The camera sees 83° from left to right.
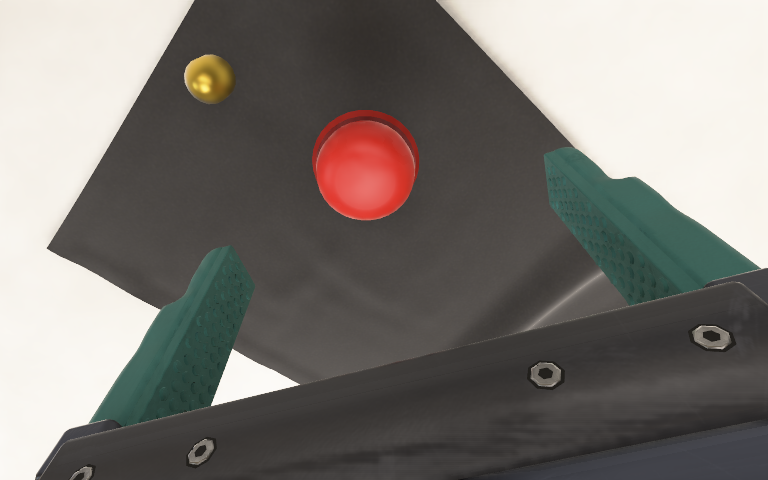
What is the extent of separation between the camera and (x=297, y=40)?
0.790ft

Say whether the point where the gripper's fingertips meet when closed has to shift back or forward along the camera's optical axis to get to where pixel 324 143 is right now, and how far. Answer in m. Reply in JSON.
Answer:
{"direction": "forward", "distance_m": 0.040}

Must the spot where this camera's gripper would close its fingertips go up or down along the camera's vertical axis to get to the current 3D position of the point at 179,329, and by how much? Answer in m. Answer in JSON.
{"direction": "down", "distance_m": 0.030}

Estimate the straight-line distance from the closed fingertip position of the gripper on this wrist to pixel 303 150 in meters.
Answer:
0.15

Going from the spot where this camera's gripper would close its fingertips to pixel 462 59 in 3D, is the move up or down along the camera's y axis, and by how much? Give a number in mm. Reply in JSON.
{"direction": "up", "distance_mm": 100}

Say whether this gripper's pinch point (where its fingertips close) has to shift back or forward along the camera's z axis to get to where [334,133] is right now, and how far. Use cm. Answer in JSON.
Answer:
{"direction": "forward", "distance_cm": 3.8}

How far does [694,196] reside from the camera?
30.9cm

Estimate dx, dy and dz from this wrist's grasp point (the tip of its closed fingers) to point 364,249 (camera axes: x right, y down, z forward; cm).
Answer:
(-1.6, 1.2, 16.8)

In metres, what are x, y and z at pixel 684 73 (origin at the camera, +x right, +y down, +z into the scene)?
(0.184, -0.102, 0.265)

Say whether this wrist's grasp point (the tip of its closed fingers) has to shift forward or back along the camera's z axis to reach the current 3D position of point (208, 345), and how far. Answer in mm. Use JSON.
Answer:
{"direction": "back", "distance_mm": 29}

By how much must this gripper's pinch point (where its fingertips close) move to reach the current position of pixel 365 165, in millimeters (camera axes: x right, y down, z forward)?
(-9, -27, 33)

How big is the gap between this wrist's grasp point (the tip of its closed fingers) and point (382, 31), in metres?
0.14

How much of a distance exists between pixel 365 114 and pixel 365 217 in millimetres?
47

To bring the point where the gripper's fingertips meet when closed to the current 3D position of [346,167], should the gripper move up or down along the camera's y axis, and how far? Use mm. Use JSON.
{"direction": "up", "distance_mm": 26}

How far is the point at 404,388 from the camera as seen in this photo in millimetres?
62

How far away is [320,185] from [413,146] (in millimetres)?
48

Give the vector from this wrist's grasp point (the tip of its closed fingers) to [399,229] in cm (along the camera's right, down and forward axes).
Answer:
(1.0, -0.2, 16.0)

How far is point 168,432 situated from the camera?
0.07 m

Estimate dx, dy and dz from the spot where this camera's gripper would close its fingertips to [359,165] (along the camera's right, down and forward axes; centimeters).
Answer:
(-1.2, -2.7, 3.3)

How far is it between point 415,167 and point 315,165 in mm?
48
